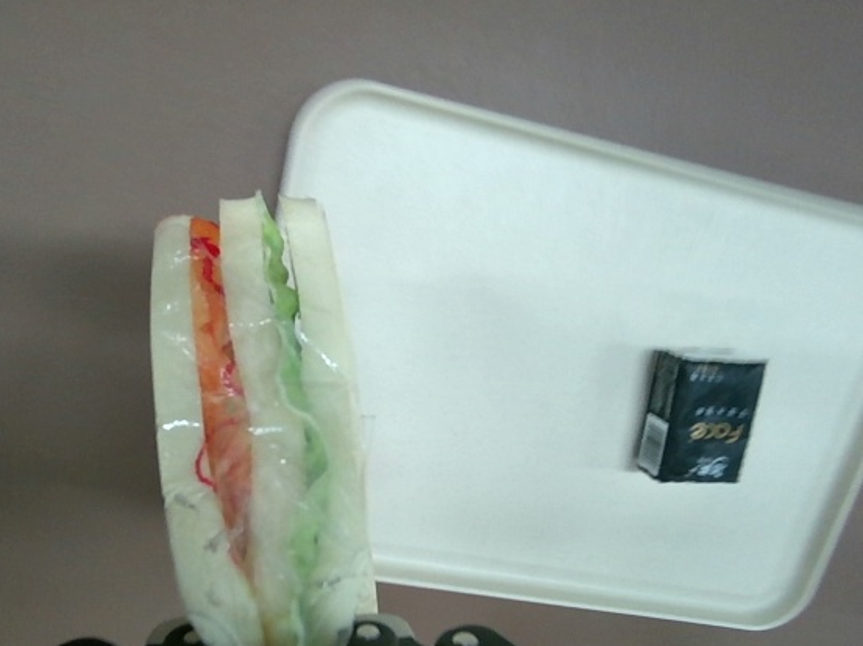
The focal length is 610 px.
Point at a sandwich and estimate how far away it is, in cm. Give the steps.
Location: (255, 454)
Endpoints: (159, 471), (359, 447)
Size in the image = sqrt((359 - 159)^2 + (471 - 447)^2) = 201 px
Physical size: about 4.2 cm
Distance = focal length * physical size / size in the image = 610 * 4.2 / 201 = 12.7 cm
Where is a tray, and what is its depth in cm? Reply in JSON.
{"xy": [520, 361], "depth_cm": 33.6}
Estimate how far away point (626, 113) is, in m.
0.314
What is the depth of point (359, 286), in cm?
31.9
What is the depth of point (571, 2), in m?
0.299
